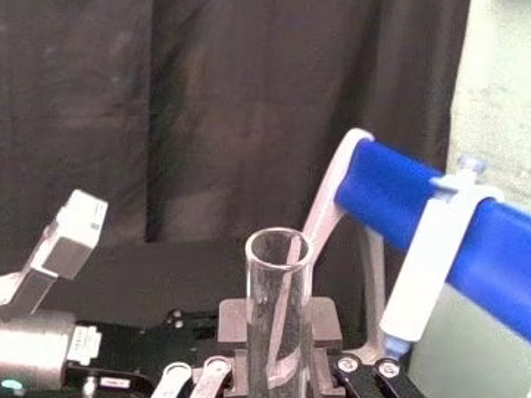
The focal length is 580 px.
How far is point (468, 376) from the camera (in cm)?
93.9
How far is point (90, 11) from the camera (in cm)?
76.9
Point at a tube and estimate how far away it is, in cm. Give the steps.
Position in the image: (278, 251)
Edges: (247, 331), (311, 331)
Size in the image = 311 - 247 = 64 px
Actual size ≈ 1.5 cm
Depth = focal length · actual size / size in the image = 580 · 1.5 / 64 = 13.6 cm
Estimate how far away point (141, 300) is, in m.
0.736
